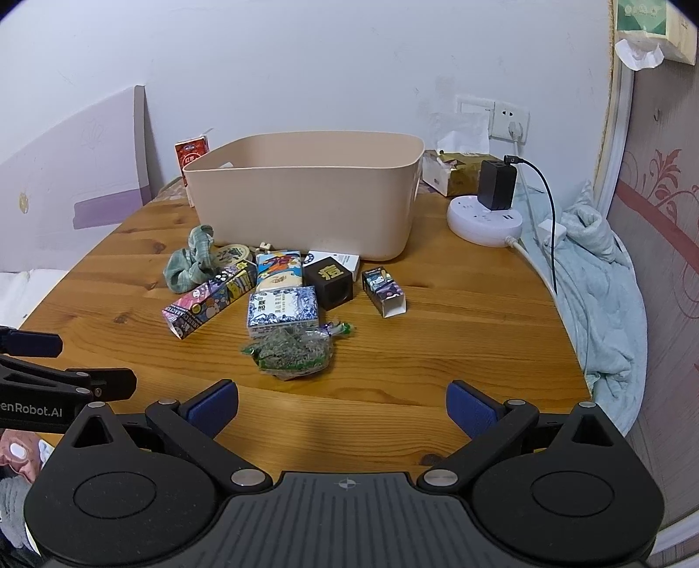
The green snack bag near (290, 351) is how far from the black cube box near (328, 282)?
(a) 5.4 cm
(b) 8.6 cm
(b) 8.6 cm
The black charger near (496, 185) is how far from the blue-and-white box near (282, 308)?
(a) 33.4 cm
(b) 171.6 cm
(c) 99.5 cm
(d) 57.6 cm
(a) 33.4 cm
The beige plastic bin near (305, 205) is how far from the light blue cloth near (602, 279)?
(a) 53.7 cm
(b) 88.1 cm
(a) 53.7 cm
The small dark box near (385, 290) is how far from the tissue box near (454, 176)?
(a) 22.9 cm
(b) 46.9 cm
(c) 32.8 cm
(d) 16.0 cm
(c) 32.8 cm
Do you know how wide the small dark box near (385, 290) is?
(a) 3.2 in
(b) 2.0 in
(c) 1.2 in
(c) 1.2 in
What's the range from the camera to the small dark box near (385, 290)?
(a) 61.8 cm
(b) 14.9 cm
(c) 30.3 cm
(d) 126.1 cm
(c) 30.3 cm
